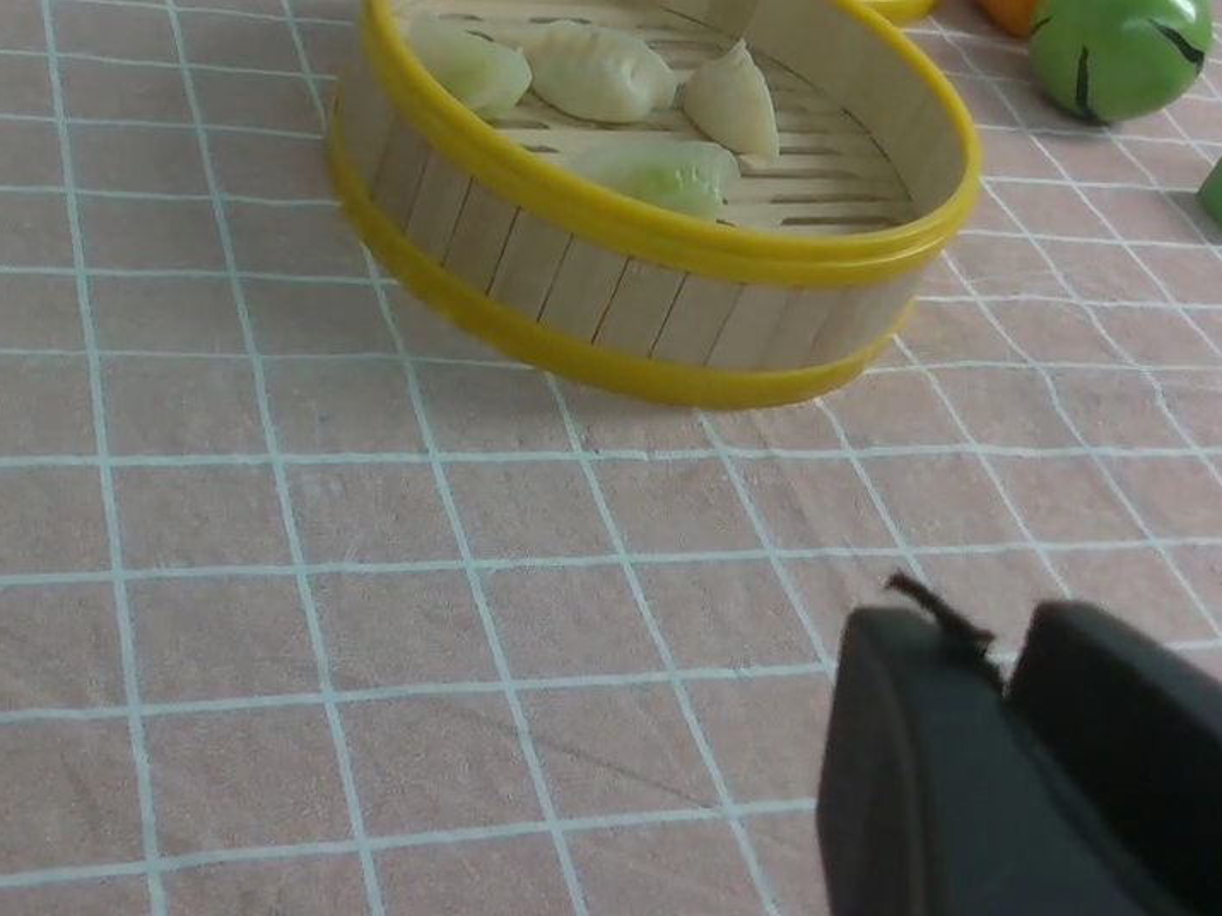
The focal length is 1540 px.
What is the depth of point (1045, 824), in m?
0.089
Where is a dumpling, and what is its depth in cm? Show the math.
Position in the image: (604, 77)
Edge pixels: (589, 121), (608, 29)
Apparent span = √((608 - 589)² + (121 - 29)²) = 94 px
Actual span ≈ 3.4 cm
Distance from the camera = focal length · actual span / apparent span = 1540 · 3.4 / 94 = 55.7 cm
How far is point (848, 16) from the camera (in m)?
0.602
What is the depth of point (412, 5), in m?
0.591
